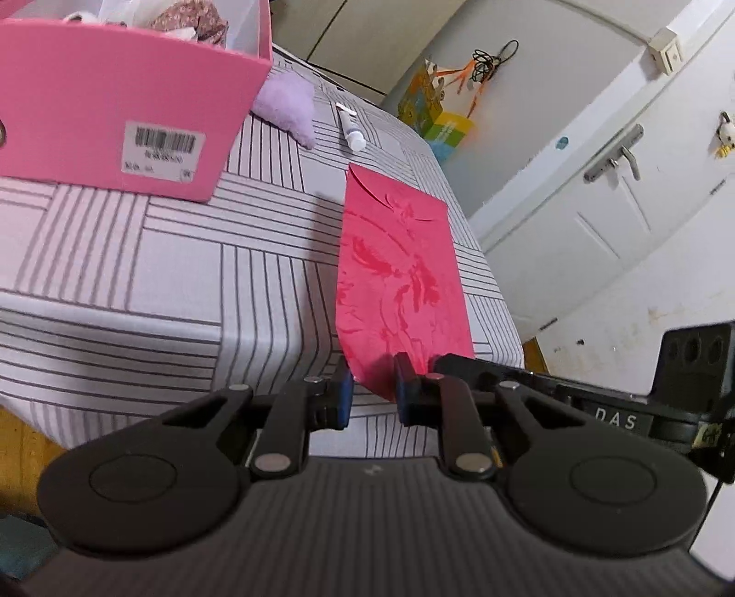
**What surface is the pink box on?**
A table with a striped cloth

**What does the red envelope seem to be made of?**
It seems to be made of paper.

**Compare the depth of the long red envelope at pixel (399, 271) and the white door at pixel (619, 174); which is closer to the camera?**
The long red envelope.

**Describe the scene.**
A black gripper is at a red envelope near the edge of a table with a striped cloth. A pink box with a barcode label, a fuzzy purple item and a small white tube are also on the table. Behind it are a colourful bag and a white door with a metal handle.

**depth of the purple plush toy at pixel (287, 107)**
30.8 cm.

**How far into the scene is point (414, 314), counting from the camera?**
19.6 cm.

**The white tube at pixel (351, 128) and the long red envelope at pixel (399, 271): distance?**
23.1 cm.

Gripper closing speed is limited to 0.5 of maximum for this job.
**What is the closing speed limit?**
0.5 of maximum

